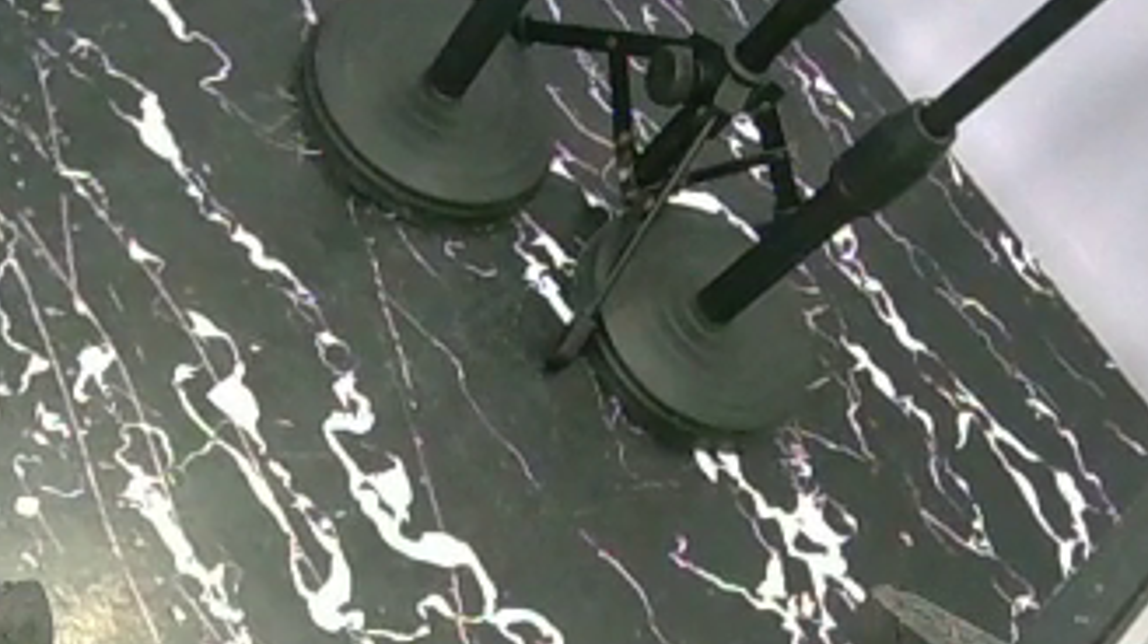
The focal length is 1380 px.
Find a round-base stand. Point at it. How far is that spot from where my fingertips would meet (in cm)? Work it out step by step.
Where the fingertips would meet: at (450, 623), depth ≈ 14.9 cm
Round-base stand: at (411, 148), depth ≈ 52.7 cm
Ahead = object depth − fingertip depth = 52.7 − 14.9 = 37.8 cm
Right of the fingertips ≈ -2.0 cm
Down from the fingertips ≈ -13.6 cm
Total distance = √(ahead² + right² + down²) = √(37.8² + (-2.0)² + (-13.6)²) = 40.2 cm
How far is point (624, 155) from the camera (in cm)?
56.9
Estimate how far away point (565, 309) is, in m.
0.550
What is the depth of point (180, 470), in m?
0.449
